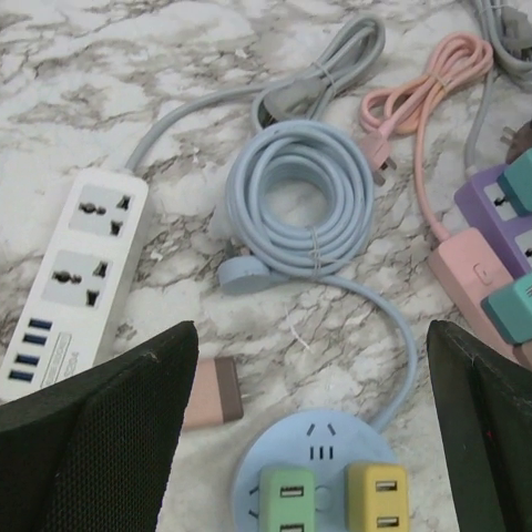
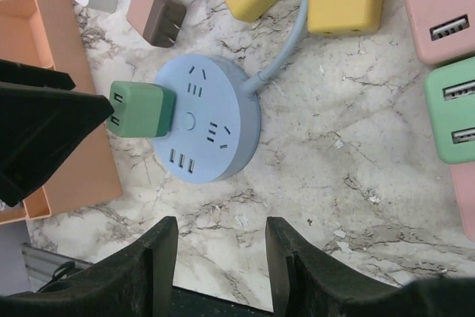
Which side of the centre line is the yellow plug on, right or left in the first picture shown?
right
